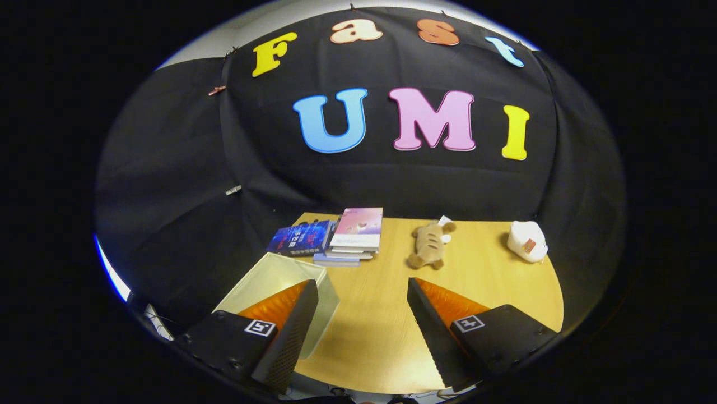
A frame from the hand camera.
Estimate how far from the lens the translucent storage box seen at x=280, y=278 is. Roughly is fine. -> Around 50 cm
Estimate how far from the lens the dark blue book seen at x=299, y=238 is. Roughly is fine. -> Around 67 cm
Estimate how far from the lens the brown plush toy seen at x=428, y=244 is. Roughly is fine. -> Around 56 cm
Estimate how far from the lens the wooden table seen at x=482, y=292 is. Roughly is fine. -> Around 40 cm
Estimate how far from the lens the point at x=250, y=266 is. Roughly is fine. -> Around 99 cm
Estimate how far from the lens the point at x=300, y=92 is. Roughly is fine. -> Around 64 cm
